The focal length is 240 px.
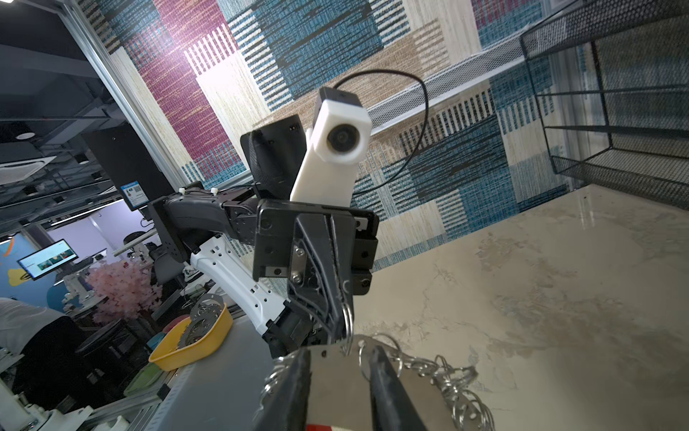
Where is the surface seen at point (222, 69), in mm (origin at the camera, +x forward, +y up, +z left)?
(626, 347, 306)

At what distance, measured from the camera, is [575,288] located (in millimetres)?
407

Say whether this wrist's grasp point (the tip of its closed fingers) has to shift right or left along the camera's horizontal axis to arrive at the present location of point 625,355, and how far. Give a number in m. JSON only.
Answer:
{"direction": "right", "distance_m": 0.364}

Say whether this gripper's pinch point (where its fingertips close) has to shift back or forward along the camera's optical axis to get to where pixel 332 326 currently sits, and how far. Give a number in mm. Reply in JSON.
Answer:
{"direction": "forward", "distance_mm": 36}

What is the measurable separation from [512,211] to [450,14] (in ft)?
1.698

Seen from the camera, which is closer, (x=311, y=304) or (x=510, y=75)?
(x=311, y=304)

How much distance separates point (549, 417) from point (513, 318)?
0.465 feet

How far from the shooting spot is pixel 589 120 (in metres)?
0.576

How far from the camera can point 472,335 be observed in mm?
421

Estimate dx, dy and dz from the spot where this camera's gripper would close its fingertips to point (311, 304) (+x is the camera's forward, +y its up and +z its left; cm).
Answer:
(6.5, -0.6, 1.8)

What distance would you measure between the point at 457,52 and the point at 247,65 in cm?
52.3

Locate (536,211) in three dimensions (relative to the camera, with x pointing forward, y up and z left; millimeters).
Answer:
(613, 2, -496)

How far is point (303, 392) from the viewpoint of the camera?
6.8 cm

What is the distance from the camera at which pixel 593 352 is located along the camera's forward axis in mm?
325

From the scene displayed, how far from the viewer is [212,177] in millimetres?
724

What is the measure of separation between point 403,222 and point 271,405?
2.334 ft

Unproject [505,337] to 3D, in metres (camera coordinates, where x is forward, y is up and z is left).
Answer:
(0.393, -0.189, -0.268)

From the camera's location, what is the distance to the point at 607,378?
298mm

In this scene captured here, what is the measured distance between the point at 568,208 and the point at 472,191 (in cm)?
21.0

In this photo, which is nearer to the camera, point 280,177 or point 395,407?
point 395,407

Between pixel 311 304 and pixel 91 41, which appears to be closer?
pixel 311 304

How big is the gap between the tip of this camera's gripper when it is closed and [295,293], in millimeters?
90

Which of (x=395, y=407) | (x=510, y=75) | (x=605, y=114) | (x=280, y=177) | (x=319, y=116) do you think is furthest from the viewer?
(x=510, y=75)

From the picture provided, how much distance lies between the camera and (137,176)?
0.760 m

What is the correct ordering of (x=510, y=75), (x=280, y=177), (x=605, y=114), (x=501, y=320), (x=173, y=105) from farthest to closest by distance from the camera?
(x=173, y=105)
(x=510, y=75)
(x=605, y=114)
(x=501, y=320)
(x=280, y=177)

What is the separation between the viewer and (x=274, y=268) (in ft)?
0.646

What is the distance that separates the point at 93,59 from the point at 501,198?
114.9 centimetres
